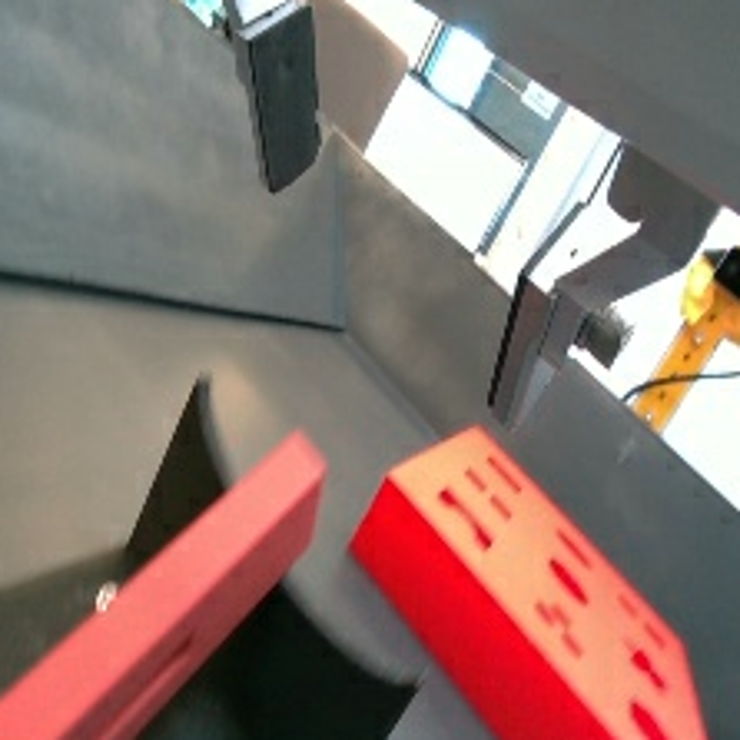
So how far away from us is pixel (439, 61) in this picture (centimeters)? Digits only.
419.8

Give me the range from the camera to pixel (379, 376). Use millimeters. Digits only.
622

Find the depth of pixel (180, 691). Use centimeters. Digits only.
19.2

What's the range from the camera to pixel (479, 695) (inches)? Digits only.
11.9

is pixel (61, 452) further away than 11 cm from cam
Yes

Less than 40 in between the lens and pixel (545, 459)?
Yes

